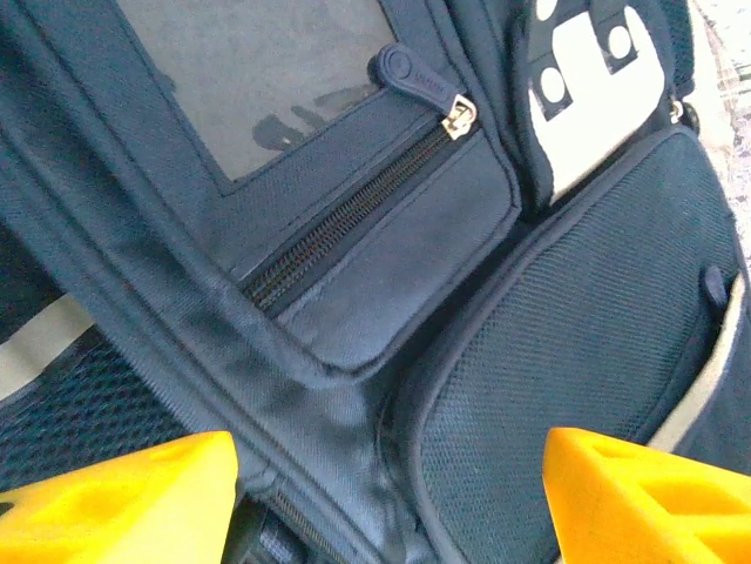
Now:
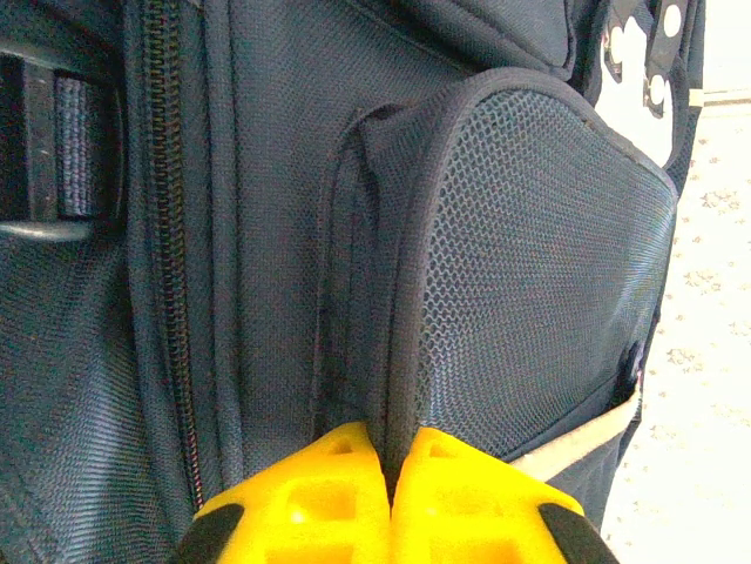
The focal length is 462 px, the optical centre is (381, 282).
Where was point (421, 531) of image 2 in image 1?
on the gripper
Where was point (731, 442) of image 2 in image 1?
out of view
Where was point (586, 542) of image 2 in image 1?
on the gripper
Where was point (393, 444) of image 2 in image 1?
on the gripper
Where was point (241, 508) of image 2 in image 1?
on the gripper
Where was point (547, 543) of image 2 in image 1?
on the gripper
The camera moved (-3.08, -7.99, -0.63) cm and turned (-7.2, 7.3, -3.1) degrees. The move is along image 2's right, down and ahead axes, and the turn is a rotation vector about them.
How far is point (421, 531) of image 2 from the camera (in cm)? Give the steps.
In image 1: it moves with the camera, so can't triangulate
Depth ≈ 5.7 cm
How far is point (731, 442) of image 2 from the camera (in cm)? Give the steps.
In image 1: out of view, so can't triangulate
Depth ≈ 59.9 cm
